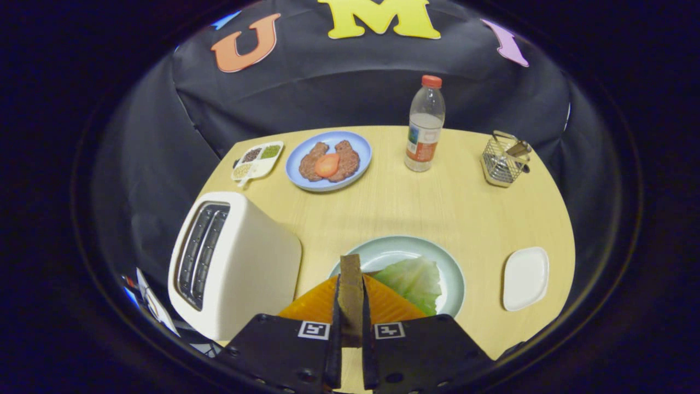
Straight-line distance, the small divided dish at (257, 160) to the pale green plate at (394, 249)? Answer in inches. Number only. 17.5
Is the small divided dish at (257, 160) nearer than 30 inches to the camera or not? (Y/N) Y
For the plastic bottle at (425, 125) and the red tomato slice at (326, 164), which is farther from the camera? red tomato slice
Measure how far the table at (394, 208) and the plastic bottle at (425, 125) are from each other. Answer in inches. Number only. 7.4
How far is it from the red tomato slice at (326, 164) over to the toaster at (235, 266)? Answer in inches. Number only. 12.1
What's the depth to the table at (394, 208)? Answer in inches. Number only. 12.8
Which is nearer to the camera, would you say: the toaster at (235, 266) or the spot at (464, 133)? toaster at (235, 266)
